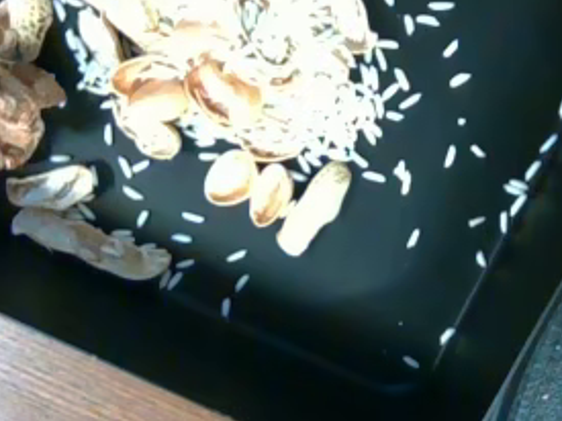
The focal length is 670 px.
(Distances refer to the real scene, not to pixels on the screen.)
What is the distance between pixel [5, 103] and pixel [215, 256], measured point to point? approx 0.073 m
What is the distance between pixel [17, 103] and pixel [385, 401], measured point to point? approx 0.140 m
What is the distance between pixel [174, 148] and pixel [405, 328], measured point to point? approx 0.092 m
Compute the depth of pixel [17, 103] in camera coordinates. Roughly 0.194 m.
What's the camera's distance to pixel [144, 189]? 0.218 m from the camera.
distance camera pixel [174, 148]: It's roughly 0.209 m from the lens.
